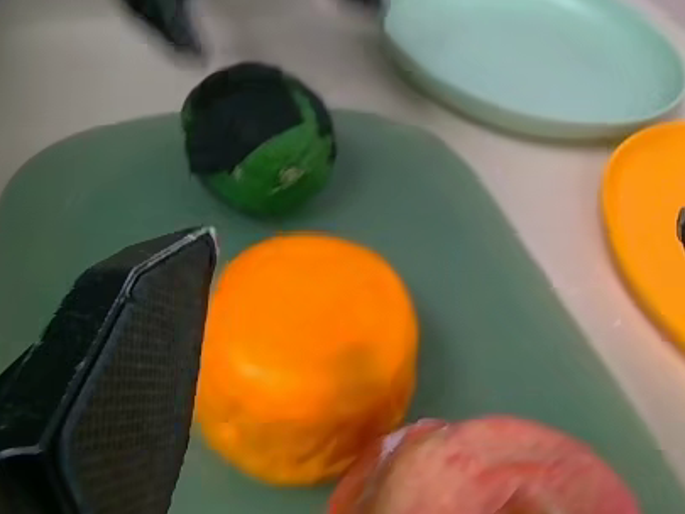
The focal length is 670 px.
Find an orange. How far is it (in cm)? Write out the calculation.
Pixel: (310, 340)
Opposite edges: (294, 484), (324, 236)
Apparent size = √((324 - 294)² + (484 - 236)²) = 250 px
True size ≈ 7.3 cm
Distance = focal length × true size / apparent size = 670 × 7.3 / 250 = 19.6 cm
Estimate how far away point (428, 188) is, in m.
0.317
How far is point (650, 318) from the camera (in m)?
0.279
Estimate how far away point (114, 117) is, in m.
0.314
